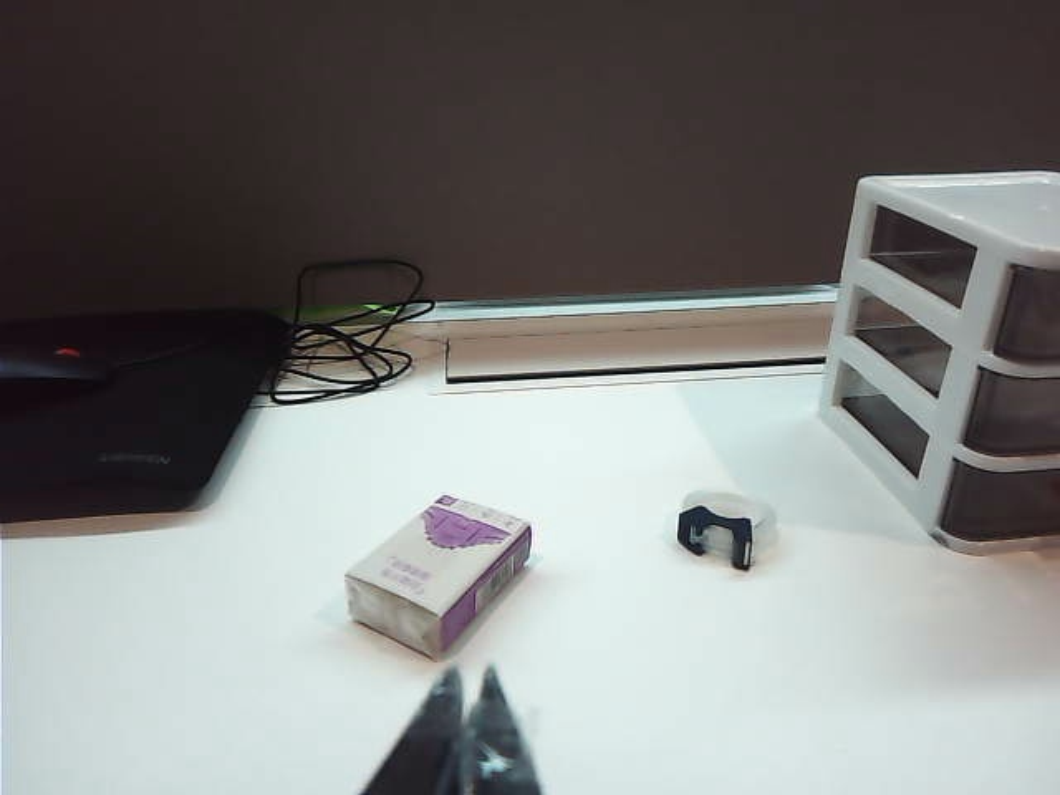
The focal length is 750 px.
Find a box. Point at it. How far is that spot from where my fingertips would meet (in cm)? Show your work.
Where the fingertips would meet: at (470, 700), depth ≈ 9.5 cm
Box: at (443, 567), depth ≈ 32.9 cm
Ahead = object depth − fingertip depth = 32.9 − 9.5 = 23.4 cm
Right of the fingertips ≈ -3.5 cm
Down from the fingertips ≈ 3.6 cm
Straight-line distance = √(ahead² + right² + down²) = √(23.4² + (-3.5)² + 3.6²) = 23.9 cm
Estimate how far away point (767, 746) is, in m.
0.280
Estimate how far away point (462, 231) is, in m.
0.639
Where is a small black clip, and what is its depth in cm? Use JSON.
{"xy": [693, 520], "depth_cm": 38.0}
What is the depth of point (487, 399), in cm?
54.0
